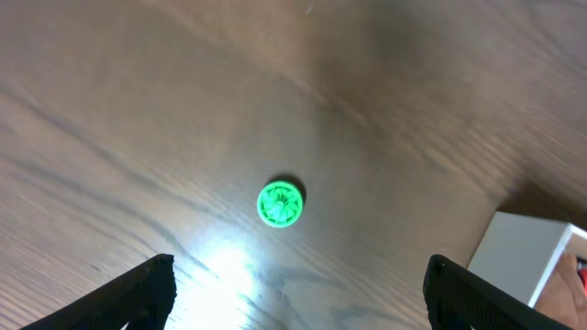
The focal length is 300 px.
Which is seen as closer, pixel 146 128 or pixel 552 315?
pixel 552 315

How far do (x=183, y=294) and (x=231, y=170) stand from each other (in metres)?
0.16

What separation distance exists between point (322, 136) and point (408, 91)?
12.2 centimetres

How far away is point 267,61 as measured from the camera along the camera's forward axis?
1.211 feet

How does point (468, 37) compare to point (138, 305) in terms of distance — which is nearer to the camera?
point (138, 305)

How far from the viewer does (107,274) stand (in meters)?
0.36

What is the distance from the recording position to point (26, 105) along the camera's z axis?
0.36 metres

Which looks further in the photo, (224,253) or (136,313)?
(224,253)

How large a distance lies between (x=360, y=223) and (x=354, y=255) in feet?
0.13

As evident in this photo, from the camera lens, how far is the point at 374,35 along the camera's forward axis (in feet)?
1.22

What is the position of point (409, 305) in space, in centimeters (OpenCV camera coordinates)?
(13.8, 17.1, 36.1)

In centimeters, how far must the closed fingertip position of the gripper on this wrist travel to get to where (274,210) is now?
24.5

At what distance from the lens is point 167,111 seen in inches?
14.35

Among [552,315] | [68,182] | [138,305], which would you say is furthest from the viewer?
[68,182]

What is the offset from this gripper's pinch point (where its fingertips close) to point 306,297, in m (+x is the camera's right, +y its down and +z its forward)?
(0.014, 0.126, 0.264)

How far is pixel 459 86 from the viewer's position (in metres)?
0.37

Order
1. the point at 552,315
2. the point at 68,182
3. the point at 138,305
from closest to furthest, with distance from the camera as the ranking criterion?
the point at 138,305, the point at 552,315, the point at 68,182

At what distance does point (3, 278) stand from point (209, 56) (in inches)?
14.31

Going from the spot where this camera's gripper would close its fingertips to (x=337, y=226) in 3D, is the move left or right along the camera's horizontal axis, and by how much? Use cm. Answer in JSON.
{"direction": "right", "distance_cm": 5.2}

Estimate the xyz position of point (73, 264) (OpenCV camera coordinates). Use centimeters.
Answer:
(-26.8, 11.9, 35.6)

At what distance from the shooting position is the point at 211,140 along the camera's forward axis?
0.36 meters

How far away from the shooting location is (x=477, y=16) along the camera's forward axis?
1.231ft

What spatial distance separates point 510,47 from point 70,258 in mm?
606

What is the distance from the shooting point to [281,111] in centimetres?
36.7

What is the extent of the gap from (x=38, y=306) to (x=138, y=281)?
40.7 cm

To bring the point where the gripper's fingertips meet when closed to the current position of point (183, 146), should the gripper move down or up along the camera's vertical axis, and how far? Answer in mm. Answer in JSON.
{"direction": "up", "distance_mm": 58}

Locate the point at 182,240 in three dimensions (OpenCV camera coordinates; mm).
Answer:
(-138, 90, 359)
